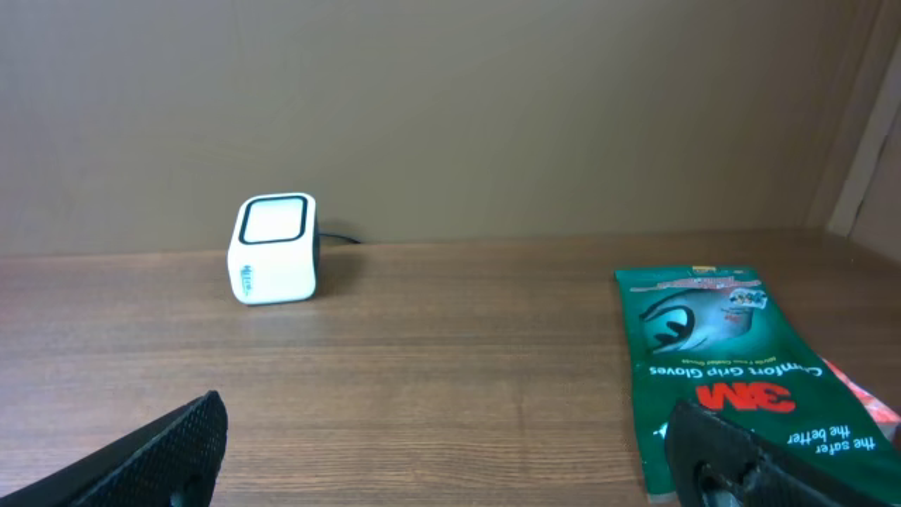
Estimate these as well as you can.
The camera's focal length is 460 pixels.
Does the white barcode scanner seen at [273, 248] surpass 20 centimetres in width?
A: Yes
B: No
B
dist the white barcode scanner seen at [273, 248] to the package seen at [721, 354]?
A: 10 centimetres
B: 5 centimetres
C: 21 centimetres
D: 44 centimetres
D
